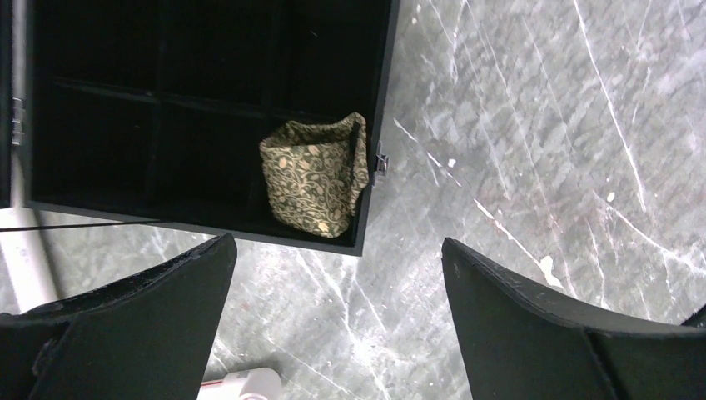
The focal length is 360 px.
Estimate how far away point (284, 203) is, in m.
0.251
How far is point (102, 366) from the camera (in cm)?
7.1
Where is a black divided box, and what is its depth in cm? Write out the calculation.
Position in the image: (167, 79)
Edges: (27, 81), (380, 128)
Size in the image = sqrt((380 - 27)^2 + (128 - 81)^2) = 356 px
Actual size: about 23.9 cm
Depth = focal length * actual size / size in the image = 360 * 23.9 / 356 = 24.2 cm
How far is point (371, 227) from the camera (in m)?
0.321
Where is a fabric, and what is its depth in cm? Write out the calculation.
Position in the image: (315, 154)
Edges: (311, 125), (325, 236)
Size in the image = sqrt((325 - 311)^2 + (236 - 125)^2) = 112 px
Actual size: about 8.0 cm
Depth = focal length * actual size / size in the image = 360 * 8.0 / 112 = 25.7 cm
